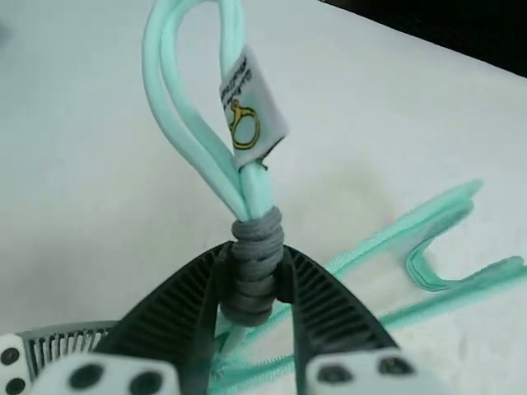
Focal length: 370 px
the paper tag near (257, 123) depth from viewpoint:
11 cm
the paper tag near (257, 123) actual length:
3 cm
